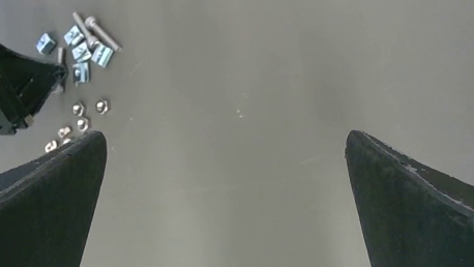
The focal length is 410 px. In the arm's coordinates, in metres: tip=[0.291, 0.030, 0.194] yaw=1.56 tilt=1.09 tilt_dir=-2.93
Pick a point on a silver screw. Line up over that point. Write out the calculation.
Silver screw: at (91, 23)
Spot straight below the gripper: (318, 148)
Error right in the picture: about -0.223 m
Error up in the picture: about 0.126 m
Picture right, in the arm's axes = (cos(yaw), sin(yaw)) = (cos(1.56), sin(1.56)) = (0.011, 1.000)
Picture up, in the arm's axes = (-sin(yaw), cos(yaw)) = (-1.000, 0.011)
Move = error right * picture right + error up * picture up = -0.223 * (0.011, 1.000) + 0.126 * (-1.000, 0.011) = (-0.128, -0.222) m
Goal = tip + move = (0.291, 0.030) + (-0.128, -0.222) = (0.163, -0.192) m
Length of the move = sqrt((-0.128)^2 + (-0.222)^2) = 0.256 m
Lined up already (within 0.02 m)? 0.256 >= 0.02, so no
